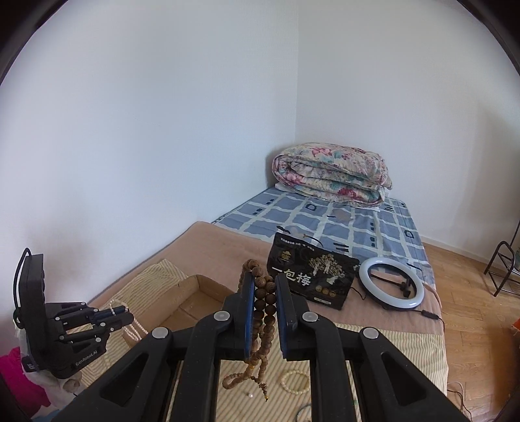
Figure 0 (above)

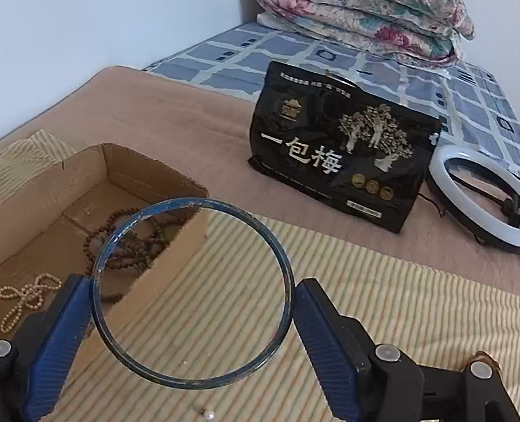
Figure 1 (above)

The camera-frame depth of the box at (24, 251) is 0.3 metres.
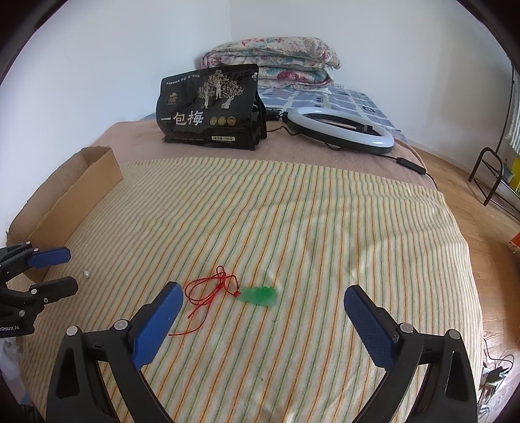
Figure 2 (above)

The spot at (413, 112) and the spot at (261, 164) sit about 1.6 metres from each other.
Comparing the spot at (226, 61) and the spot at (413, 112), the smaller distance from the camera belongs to the spot at (226, 61).
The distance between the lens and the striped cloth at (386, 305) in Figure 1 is 0.4 metres.
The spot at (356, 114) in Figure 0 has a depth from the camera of 1.3 metres.
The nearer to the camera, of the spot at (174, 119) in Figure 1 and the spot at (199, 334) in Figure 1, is the spot at (199, 334) in Figure 1.
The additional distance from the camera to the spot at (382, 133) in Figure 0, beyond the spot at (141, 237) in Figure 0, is 0.6 metres.
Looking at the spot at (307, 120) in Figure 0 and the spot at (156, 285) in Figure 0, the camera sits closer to the spot at (156, 285) in Figure 0.
